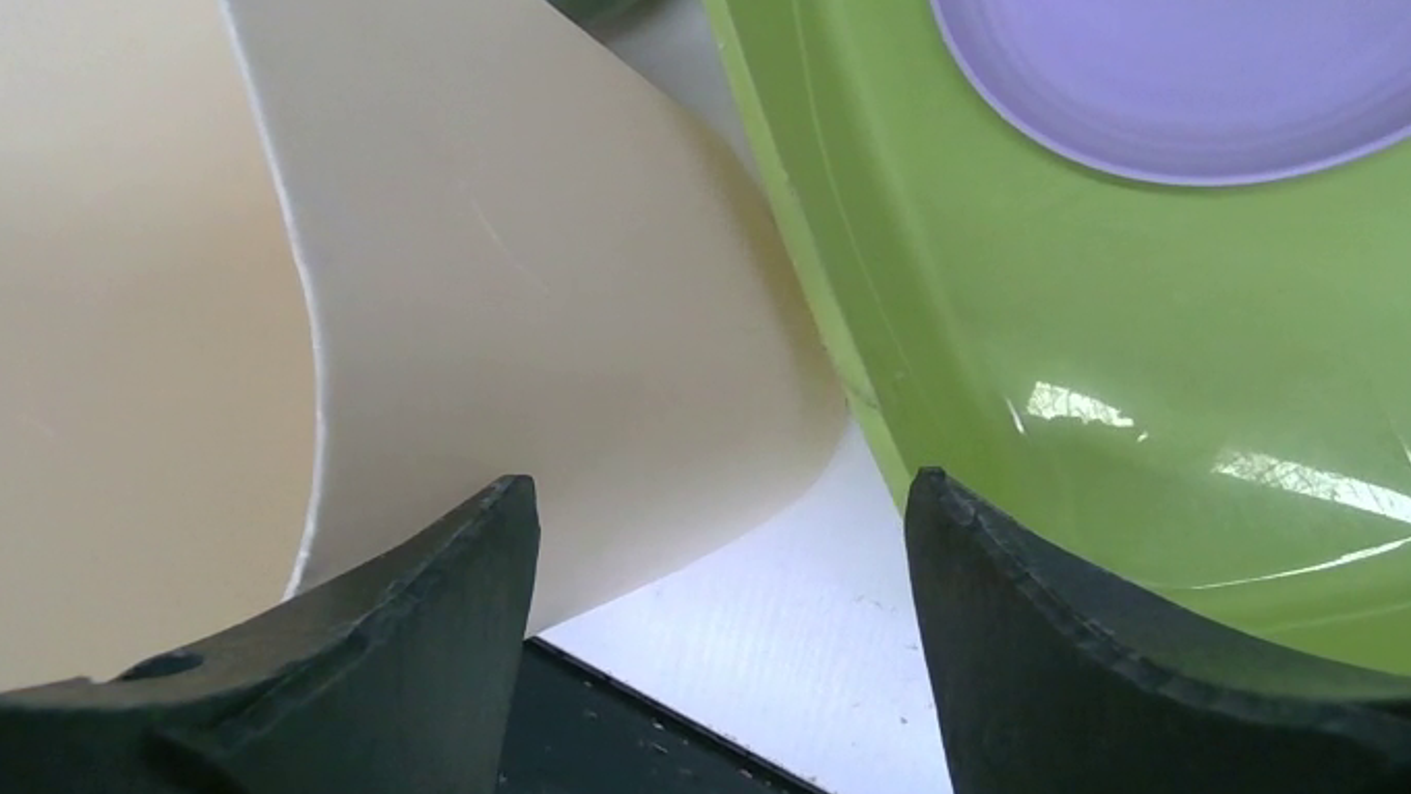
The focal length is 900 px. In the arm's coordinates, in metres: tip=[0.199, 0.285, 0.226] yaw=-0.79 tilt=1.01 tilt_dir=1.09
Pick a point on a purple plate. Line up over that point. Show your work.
Purple plate: pixel (1258, 21)
Going straight down, the gripper lands at: (975, 455)
Error right in the image: about 0.099 m
Error up in the image: about 0.148 m
Image right, in the arm's axes = (cos(yaw), sin(yaw)) = (cos(-0.79), sin(-0.79)) = (0.704, -0.710)
Image up, in the arm's axes = (-sin(yaw), cos(yaw)) = (0.710, 0.704)
Move = error right * image right + error up * image up = 0.099 * (0.704, -0.710) + 0.148 * (0.710, 0.704) = (0.175, 0.034) m
New position = tip + move = (0.199, 0.285) + (0.175, 0.034) = (0.374, 0.319) m
Length of the move = sqrt(0.175^2 + 0.034^2) = 0.178 m
Lined up to begin with (within 0.02 m)? 0.178 >= 0.02, so no
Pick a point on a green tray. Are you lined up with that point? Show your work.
Green tray: pixel (1134, 353)
Going straight down, the gripper lands at: (975, 455)
Error right in the image: about 0.056 m
Error up in the image: about 0.037 m
Image right, in the arm's axes = (cos(yaw), sin(yaw)) = (cos(-0.79), sin(-0.79)) = (0.704, -0.710)
Image up, in the arm's axes = (-sin(yaw), cos(yaw)) = (0.710, 0.704)
Move = error right * image right + error up * image up = 0.056 * (0.704, -0.710) + 0.037 * (0.710, 0.704) = (0.066, -0.014) m
New position = tip + move = (0.199, 0.285) + (0.066, -0.014) = (0.265, 0.271) m
Length of the move = sqrt(0.066^2 + (-0.014)^2) = 0.067 m
Lined up (within 0.02 m)? 0.067 >= 0.02, so no
